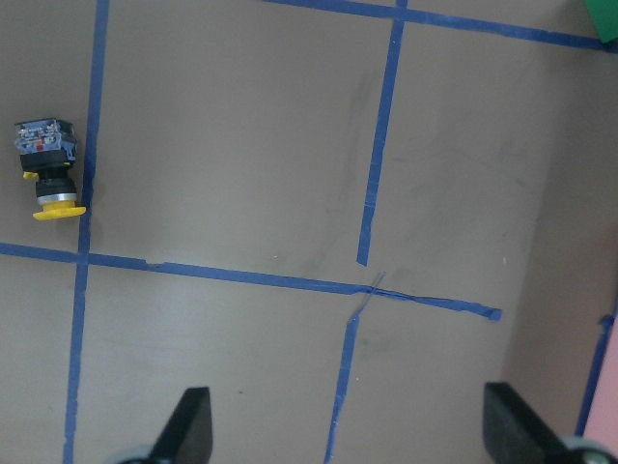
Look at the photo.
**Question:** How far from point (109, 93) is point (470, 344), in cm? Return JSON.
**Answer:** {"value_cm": 38.5}

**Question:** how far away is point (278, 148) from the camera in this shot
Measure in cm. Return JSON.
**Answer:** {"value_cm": 38.3}

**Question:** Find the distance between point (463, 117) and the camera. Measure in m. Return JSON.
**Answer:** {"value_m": 0.384}

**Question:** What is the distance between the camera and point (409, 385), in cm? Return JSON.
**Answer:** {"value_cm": 41.5}

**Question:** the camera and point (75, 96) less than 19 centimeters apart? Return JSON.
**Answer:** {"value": false}

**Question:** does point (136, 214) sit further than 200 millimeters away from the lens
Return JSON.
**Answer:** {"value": true}

